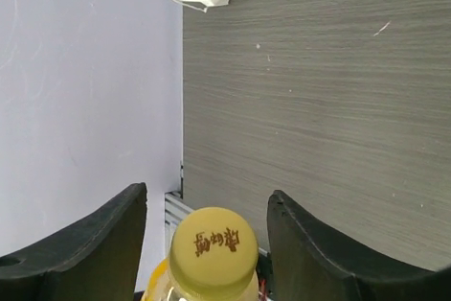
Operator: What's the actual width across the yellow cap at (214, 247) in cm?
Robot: ~3.3 centimeters
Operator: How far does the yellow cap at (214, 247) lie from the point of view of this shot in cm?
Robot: ~14.7 centimeters
